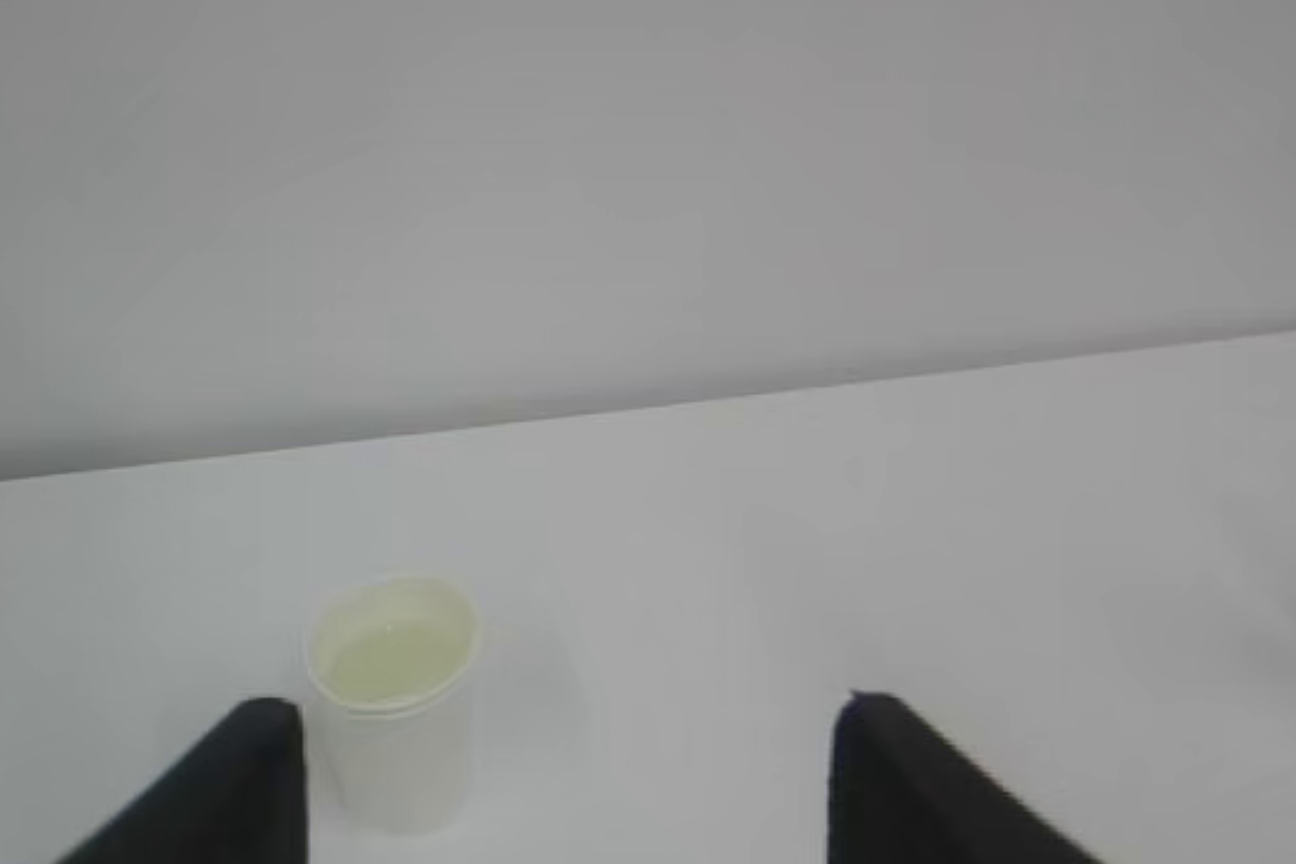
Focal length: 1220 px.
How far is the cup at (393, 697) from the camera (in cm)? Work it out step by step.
True span ≈ 9.5 cm
Edges: (393, 579), (393, 832)
Span in the image = 832 - 579 = 253 px
Distance = focal length · true span / span in the image = 1220 · 9.5 / 253 = 45.8 cm
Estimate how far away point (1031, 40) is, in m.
0.67
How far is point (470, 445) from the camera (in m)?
0.71
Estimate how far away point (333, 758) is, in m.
0.45
